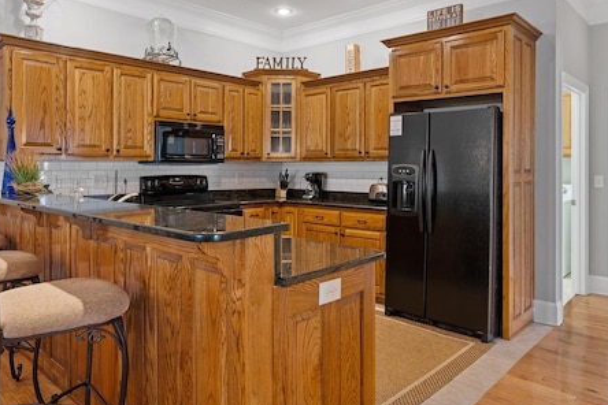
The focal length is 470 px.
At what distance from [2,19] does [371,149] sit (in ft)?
11.0

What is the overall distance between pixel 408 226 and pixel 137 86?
2.67m

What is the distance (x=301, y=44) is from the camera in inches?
226

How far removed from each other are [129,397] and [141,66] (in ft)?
9.90

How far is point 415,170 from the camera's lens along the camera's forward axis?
378 centimetres

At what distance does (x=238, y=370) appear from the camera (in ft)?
5.30

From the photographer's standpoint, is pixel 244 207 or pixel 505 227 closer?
pixel 505 227

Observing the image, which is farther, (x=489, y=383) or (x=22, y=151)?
(x=22, y=151)

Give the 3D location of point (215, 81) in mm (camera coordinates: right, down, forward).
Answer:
(-911, -1258, 4844)

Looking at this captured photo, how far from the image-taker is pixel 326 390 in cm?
185

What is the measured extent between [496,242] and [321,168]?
2545 millimetres

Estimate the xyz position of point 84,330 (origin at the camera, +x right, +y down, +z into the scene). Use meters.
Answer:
(-0.86, 0.50, 1.92)

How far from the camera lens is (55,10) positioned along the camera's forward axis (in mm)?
3988

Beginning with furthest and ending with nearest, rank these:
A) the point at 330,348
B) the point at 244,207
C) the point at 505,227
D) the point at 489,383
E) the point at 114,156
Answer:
the point at 244,207 > the point at 114,156 > the point at 505,227 > the point at 489,383 > the point at 330,348

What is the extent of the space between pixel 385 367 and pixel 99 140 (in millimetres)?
2881

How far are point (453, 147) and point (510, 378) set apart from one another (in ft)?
5.34

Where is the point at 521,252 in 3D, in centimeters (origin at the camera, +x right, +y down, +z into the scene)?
(170, 39, 372)

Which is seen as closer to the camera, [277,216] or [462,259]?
[462,259]

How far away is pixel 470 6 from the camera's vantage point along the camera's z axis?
4224mm

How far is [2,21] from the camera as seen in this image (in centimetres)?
371

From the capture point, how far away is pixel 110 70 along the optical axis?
4.02 metres

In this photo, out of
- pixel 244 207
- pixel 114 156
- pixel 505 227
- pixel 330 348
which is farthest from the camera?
pixel 244 207

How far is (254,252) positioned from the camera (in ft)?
5.22
